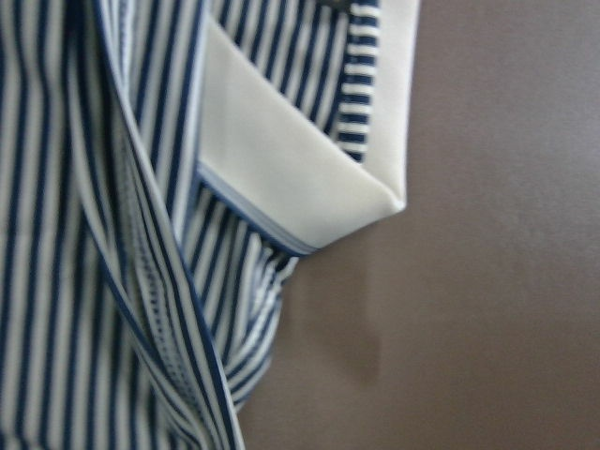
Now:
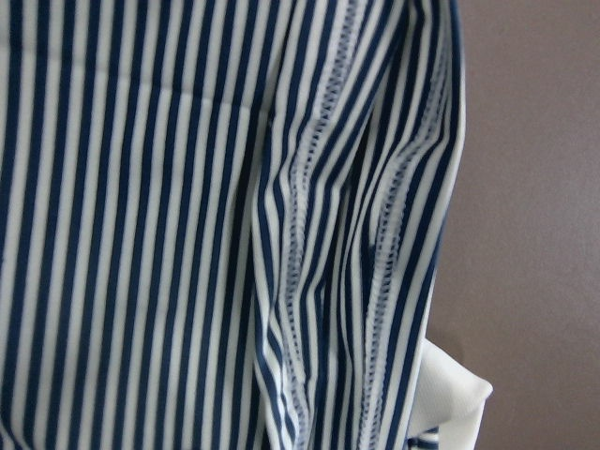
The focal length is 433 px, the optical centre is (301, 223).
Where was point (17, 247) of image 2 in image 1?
out of view
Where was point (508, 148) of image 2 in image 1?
out of view
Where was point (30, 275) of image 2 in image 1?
out of view
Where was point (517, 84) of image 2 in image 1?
out of view
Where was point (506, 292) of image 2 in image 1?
out of view
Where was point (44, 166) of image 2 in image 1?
out of view
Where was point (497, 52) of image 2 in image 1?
out of view
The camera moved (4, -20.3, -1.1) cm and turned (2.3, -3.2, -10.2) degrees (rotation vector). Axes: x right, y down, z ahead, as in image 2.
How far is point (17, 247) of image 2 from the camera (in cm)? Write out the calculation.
Same point in image 1: out of view, so can't triangulate
Depth by eye ≈ 12.3 cm
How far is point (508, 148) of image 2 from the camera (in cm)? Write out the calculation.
Same point in image 1: out of view, so can't triangulate
Depth by eye ≈ 17.5 cm
